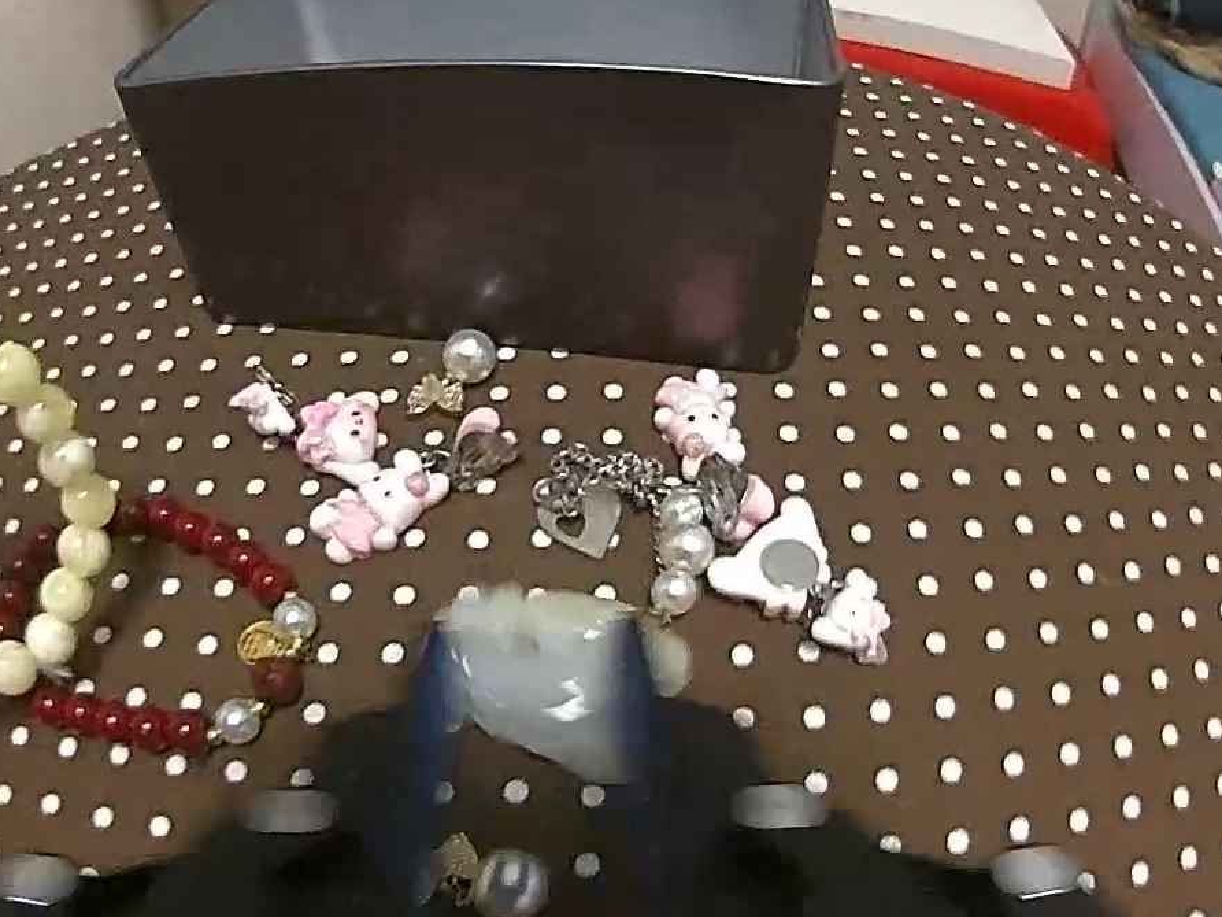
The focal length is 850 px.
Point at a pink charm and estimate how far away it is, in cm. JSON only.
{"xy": [360, 522], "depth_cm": 15.5}
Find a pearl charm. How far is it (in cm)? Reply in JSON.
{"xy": [467, 357], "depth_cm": 17.5}
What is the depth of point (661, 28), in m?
0.207
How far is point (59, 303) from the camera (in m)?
0.215
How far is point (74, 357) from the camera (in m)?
0.200
